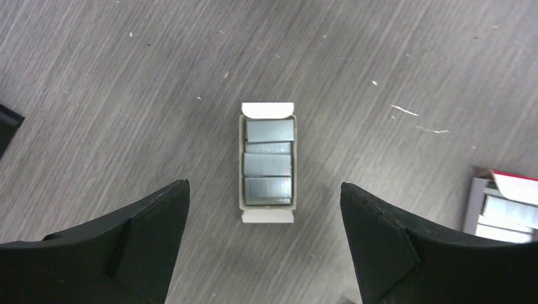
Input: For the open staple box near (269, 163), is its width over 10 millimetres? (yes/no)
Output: Yes.
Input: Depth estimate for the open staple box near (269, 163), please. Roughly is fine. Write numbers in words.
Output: One hundred fifty-one millimetres.
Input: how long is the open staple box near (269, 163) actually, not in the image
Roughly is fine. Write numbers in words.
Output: Sixty-six millimetres.
